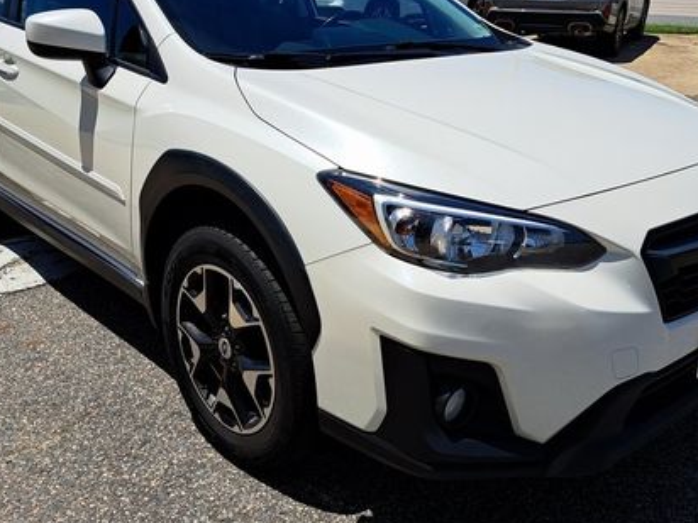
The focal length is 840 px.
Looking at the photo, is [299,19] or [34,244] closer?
[299,19]

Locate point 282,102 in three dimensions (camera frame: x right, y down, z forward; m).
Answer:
(-0.19, -0.45, 2.35)

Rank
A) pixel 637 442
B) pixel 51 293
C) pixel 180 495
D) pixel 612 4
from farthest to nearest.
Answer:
pixel 612 4 > pixel 51 293 > pixel 180 495 > pixel 637 442

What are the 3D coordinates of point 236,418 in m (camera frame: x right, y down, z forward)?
(-0.35, 0.48, 2.60)

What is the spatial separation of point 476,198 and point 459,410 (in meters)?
0.52

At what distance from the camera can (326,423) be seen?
2257mm

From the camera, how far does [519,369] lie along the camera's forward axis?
2005 mm

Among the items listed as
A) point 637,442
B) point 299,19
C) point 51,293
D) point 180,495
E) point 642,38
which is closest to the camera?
point 637,442

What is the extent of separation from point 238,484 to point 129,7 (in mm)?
1639

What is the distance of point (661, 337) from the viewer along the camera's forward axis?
212 centimetres

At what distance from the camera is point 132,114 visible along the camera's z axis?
2722mm

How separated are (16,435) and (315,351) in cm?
126

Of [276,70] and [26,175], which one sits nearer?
[276,70]

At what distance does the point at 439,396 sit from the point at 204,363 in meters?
0.92

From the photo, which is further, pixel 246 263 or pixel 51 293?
pixel 51 293

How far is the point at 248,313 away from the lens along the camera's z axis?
242 cm

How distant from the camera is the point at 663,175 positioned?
2.32 m

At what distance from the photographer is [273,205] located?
2210 millimetres

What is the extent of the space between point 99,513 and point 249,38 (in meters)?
1.59

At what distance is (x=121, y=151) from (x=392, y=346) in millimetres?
1290

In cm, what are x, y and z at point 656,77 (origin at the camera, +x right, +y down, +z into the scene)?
(391, -235, 1064)

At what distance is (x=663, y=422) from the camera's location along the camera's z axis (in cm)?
223

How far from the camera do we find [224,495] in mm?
2560
